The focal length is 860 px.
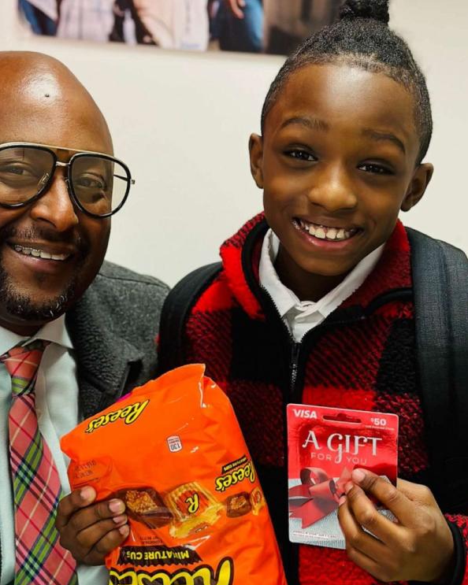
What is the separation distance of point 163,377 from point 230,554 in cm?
25

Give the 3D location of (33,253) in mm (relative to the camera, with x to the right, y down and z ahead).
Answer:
(-290, -57, 1241)

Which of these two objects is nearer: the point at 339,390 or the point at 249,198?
the point at 339,390

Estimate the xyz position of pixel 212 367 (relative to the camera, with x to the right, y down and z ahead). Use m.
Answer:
(-0.03, 0.11, 1.25)

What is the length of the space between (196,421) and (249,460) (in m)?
0.10

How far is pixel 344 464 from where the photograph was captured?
40.2 inches

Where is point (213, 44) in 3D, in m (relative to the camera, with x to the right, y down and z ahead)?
(-0.05, -0.55, 1.95)

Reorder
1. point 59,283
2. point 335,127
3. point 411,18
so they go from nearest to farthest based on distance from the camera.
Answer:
1. point 335,127
2. point 59,283
3. point 411,18

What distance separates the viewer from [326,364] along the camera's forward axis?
115cm

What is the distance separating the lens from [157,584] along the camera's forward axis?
1101mm

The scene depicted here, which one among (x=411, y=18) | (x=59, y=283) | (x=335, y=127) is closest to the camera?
(x=335, y=127)

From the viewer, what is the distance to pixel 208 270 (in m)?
1.36

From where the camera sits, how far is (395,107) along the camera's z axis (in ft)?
3.43

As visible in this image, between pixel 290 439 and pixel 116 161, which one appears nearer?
pixel 290 439

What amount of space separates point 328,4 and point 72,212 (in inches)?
33.7

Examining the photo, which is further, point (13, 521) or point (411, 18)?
point (411, 18)

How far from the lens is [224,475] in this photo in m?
1.09

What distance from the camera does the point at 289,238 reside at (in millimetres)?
1092

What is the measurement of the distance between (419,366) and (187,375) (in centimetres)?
30

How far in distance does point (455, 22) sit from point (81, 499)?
3.88ft

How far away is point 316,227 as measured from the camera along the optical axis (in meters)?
1.07

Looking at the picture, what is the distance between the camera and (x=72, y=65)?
2112 mm

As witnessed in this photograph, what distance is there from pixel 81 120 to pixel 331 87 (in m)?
0.41
